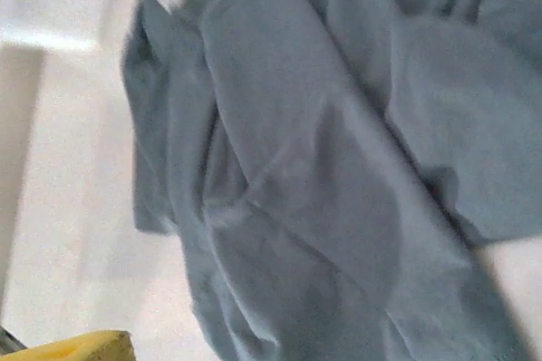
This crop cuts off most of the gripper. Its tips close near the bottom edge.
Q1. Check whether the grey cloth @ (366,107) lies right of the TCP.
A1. Yes.

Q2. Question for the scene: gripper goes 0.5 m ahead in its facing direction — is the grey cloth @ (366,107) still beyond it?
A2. No.

